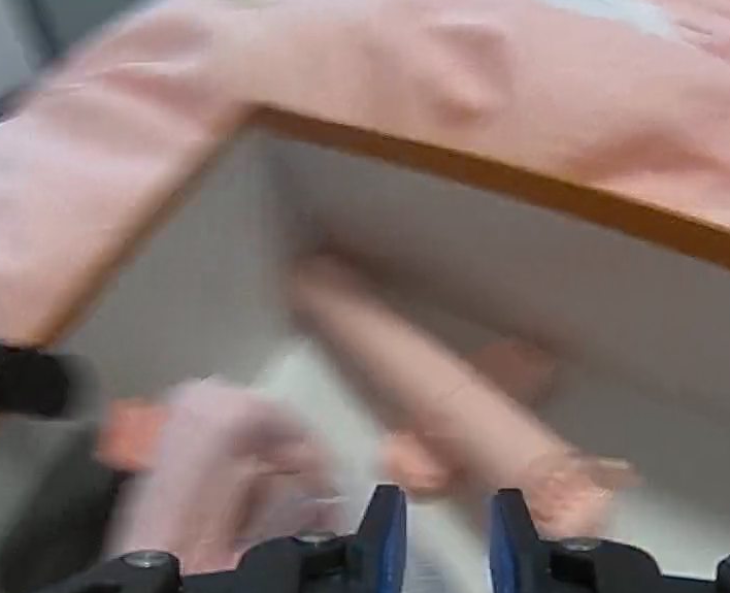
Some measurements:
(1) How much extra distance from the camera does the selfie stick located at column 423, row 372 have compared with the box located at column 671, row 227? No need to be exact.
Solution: 0.09 m
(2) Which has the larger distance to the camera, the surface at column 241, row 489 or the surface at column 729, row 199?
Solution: The surface at column 729, row 199
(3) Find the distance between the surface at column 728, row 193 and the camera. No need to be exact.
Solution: 0.35 m
